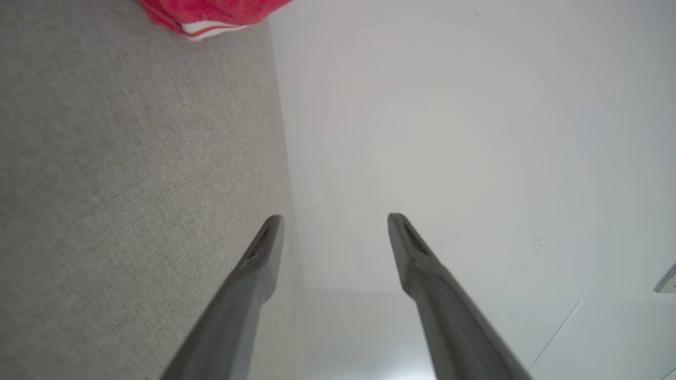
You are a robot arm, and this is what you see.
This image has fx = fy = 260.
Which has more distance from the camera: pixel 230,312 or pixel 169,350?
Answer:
Pixel 169,350
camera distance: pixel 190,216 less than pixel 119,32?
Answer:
Nope
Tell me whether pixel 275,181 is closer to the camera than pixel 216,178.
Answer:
Nope
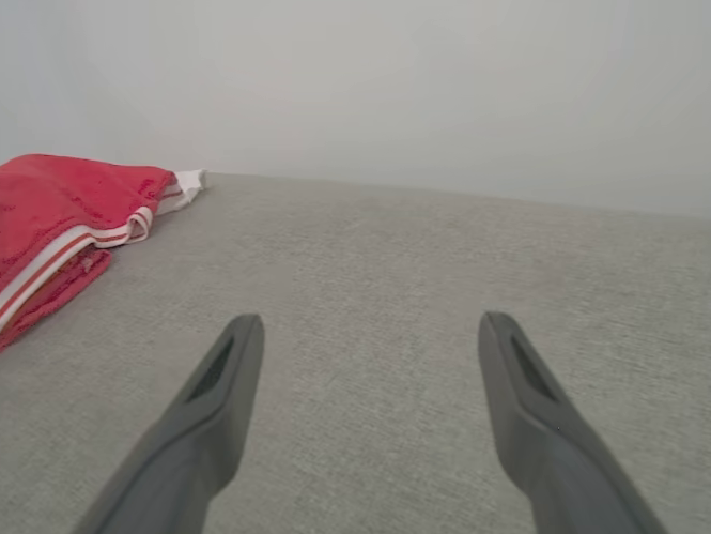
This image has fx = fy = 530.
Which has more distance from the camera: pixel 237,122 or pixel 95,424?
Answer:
Pixel 237,122
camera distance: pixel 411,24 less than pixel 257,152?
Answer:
Yep
